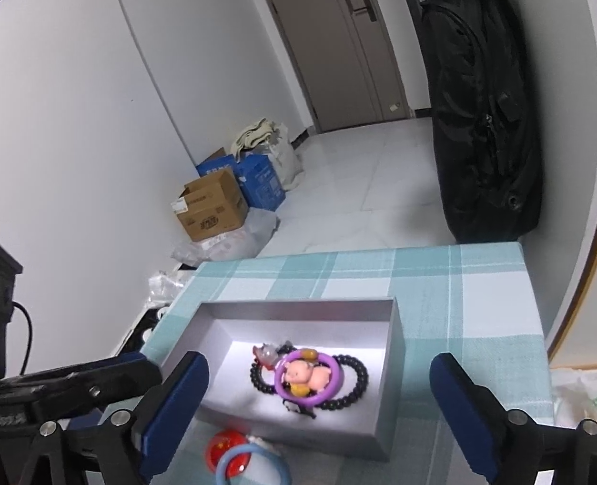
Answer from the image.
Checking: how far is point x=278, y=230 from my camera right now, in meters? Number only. 1.346
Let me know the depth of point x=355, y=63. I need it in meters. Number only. 2.030
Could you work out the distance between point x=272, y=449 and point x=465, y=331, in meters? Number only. 0.178
